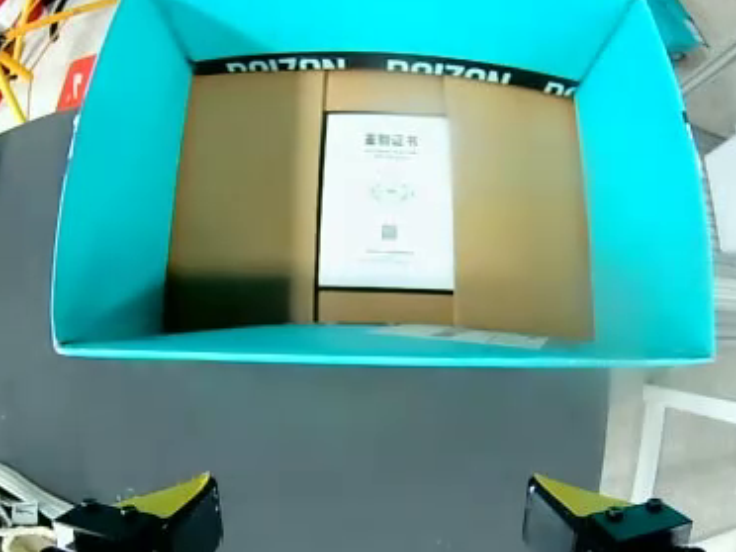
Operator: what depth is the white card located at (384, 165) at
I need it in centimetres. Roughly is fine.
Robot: Roughly 35 cm.
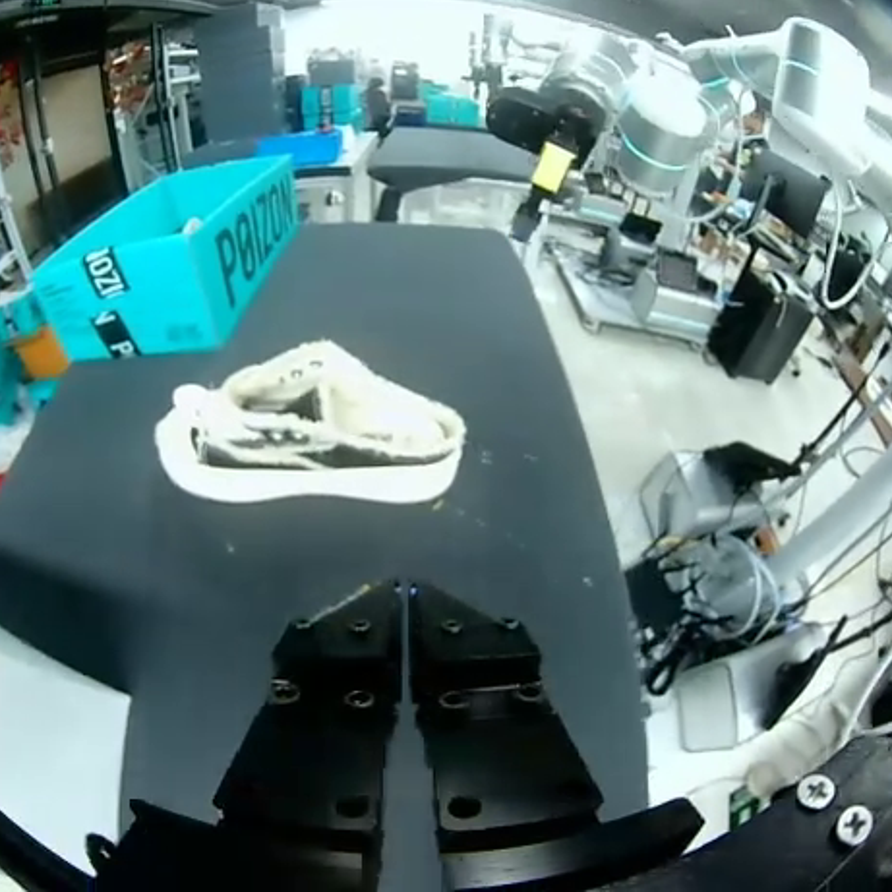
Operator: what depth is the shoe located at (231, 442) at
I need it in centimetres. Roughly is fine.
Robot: Roughly 29 cm.
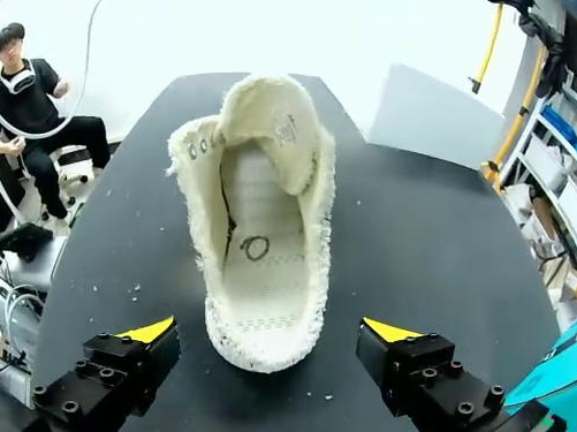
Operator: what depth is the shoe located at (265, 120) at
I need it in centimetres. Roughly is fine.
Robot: Roughly 15 cm.
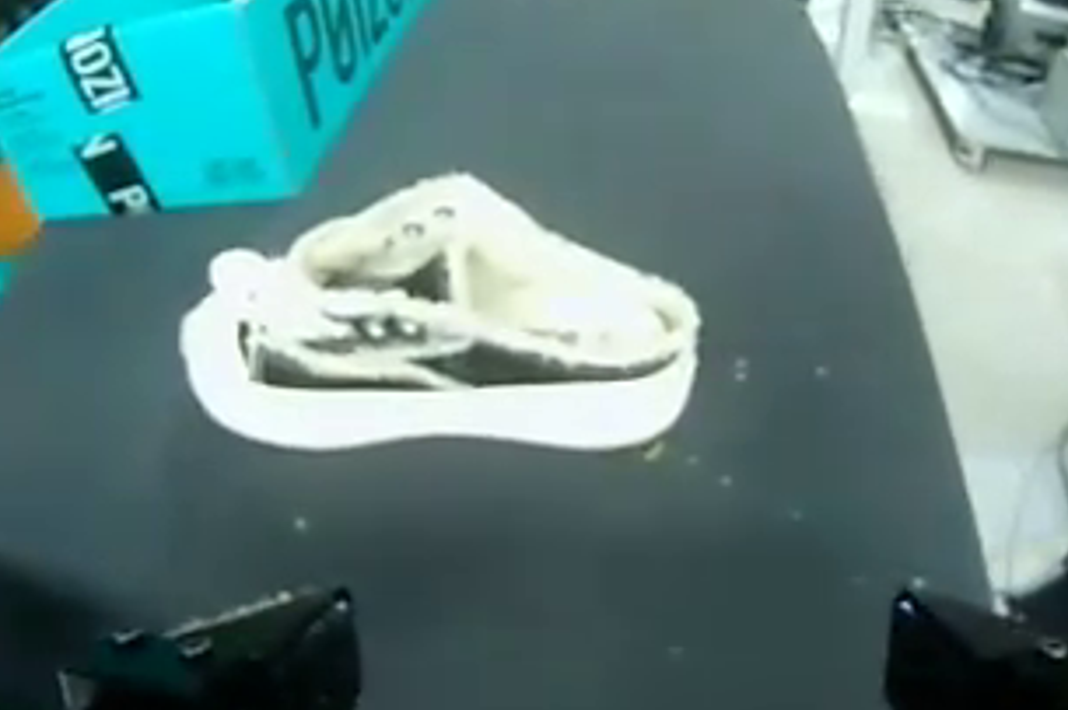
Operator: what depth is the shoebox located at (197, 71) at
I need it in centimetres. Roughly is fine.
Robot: Roughly 40 cm.
